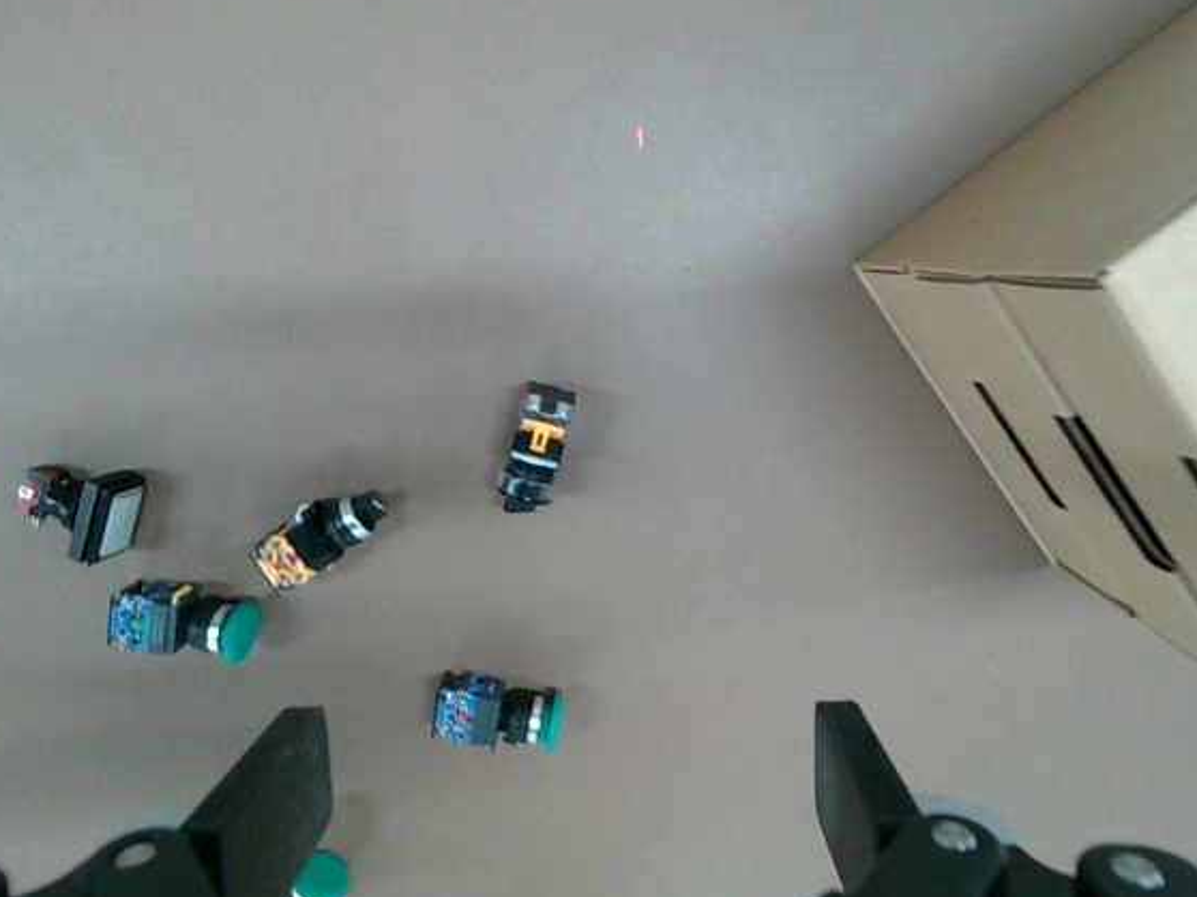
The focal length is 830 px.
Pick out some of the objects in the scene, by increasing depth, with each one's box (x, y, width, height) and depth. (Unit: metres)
small toy figure: [17, 466, 129, 98]; 0.472 m
small toy figure: [498, 382, 79, 131]; 0.483 m
small toy figure: [251, 491, 137, 101]; 0.488 m
small toy figure: [107, 579, 155, 86]; 0.488 m
small toy figure: [433, 672, 131, 81]; 0.512 m

